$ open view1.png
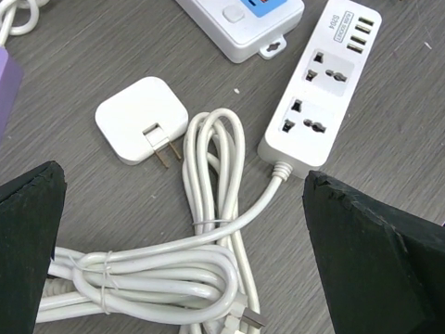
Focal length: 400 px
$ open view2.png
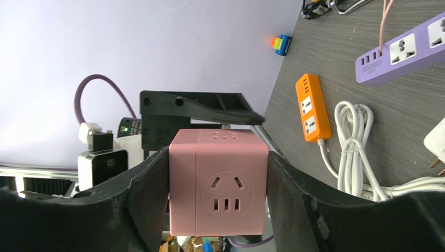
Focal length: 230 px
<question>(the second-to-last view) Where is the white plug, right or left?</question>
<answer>Left.</answer>
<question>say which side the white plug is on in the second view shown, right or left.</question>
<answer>Right.</answer>
